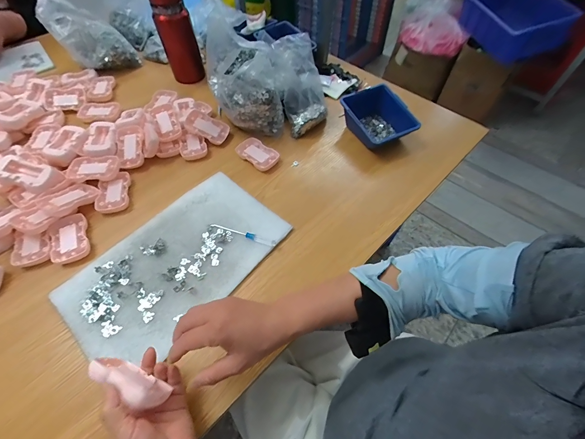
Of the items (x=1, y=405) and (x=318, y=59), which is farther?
(x=318, y=59)

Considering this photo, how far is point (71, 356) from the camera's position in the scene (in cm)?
38.2

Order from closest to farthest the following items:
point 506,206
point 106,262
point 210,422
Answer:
1. point 210,422
2. point 106,262
3. point 506,206

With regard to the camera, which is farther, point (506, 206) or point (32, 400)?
point (506, 206)

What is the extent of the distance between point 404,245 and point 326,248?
2.877ft

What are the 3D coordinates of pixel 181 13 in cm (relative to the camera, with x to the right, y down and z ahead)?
(-24.9, -46.2, 61.7)

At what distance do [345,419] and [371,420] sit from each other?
1.54 inches

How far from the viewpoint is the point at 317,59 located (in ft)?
2.466

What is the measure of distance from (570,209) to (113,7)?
6.221ft

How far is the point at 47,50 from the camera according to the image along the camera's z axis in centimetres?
79.5

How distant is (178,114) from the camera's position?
605mm

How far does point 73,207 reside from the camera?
1.571ft

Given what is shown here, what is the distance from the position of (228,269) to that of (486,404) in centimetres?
34.4

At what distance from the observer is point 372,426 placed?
33.4 centimetres

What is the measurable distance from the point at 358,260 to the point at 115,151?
0.512 m

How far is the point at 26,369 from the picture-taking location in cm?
37.7

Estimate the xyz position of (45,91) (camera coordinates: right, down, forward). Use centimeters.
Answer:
(-57.4, -29.6, 63.6)

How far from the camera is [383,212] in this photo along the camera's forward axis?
0.505 metres

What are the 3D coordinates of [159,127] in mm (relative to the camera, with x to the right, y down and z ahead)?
(-281, -194, 579)

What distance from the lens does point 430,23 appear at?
131.0 centimetres

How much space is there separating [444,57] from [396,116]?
1.069 metres

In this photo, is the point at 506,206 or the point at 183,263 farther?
the point at 506,206

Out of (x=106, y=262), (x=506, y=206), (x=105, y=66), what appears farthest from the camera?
(x=506, y=206)
